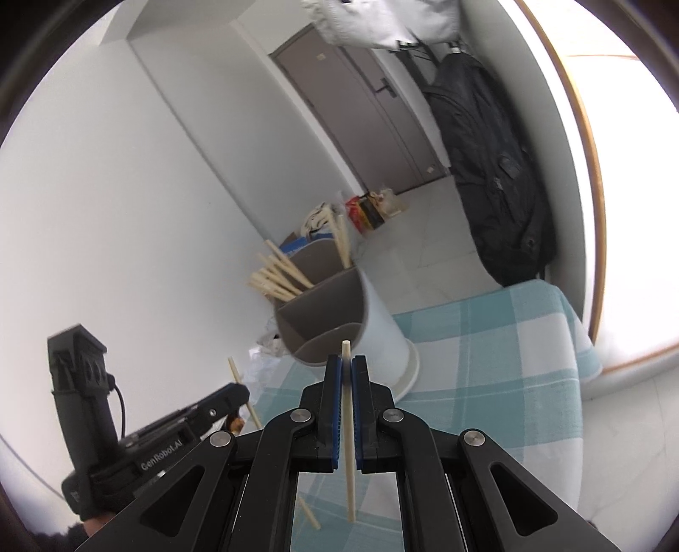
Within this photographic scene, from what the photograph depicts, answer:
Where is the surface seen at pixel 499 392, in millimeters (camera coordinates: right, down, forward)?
(149, 95, 212)

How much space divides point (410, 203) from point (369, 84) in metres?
1.203

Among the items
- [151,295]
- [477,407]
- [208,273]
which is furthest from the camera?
[208,273]

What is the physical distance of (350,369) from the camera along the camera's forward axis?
115 millimetres

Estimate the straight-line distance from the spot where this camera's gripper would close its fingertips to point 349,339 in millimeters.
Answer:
116

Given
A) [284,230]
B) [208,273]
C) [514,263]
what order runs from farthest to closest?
1. [284,230]
2. [208,273]
3. [514,263]

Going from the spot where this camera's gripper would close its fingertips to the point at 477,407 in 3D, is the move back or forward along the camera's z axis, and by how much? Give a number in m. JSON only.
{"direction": "forward", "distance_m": 0.086}

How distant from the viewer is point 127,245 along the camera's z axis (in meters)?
0.805

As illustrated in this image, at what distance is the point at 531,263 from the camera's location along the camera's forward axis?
383mm

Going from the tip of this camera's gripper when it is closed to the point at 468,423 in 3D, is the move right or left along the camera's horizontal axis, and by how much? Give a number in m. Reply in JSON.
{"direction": "right", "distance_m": 0.114}

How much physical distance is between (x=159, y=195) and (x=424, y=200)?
1.848 metres

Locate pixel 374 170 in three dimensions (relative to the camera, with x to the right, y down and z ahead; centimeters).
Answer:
(26.9, -124.6, 239.3)

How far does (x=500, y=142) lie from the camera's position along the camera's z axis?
0.297 meters

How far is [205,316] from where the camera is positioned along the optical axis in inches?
42.33

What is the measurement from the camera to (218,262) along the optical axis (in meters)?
1.178

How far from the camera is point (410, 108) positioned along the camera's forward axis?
1.839 metres

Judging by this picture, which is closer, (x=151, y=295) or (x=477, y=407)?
(x=477, y=407)

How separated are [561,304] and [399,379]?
0.708 feet

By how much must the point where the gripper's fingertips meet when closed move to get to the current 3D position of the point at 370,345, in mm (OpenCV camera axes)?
(21, 10, 108)

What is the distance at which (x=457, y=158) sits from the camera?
34.9 cm

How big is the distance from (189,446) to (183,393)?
3.417ft

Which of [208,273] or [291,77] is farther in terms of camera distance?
[291,77]

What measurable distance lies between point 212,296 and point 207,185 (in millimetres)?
609

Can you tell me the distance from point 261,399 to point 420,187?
2.432 metres

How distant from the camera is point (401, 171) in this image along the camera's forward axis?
2.319 meters

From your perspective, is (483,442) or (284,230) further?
(284,230)

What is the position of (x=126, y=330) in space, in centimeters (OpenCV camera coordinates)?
(-87.2, 13.9, 75.5)
